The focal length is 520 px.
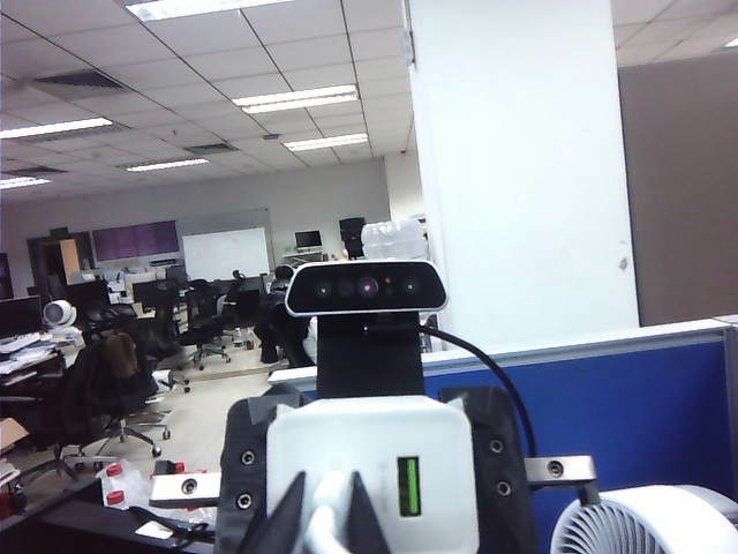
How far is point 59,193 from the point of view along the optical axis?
4.023 metres

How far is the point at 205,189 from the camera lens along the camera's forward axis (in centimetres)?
403.8

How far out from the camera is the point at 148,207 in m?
4.005

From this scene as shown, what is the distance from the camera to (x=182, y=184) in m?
4.053
